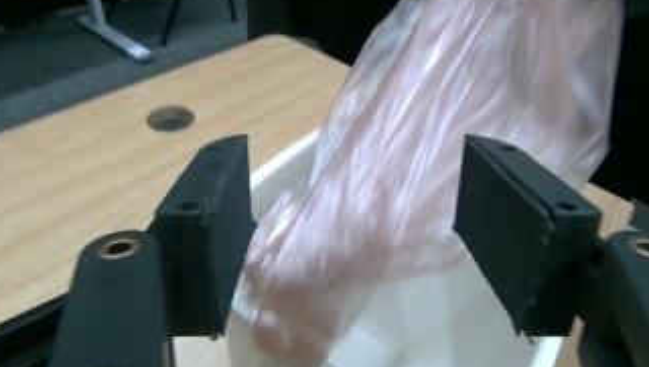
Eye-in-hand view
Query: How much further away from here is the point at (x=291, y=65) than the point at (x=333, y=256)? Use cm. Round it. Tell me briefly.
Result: 44 cm.
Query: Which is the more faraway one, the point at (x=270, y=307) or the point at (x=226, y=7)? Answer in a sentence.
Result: The point at (x=226, y=7) sits farther back.
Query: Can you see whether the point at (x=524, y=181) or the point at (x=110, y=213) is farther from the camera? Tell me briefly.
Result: The point at (x=110, y=213).
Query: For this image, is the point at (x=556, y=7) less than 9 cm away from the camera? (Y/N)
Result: N.
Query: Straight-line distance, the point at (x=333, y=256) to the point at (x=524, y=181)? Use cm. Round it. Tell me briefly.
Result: Straight line: 7 cm.
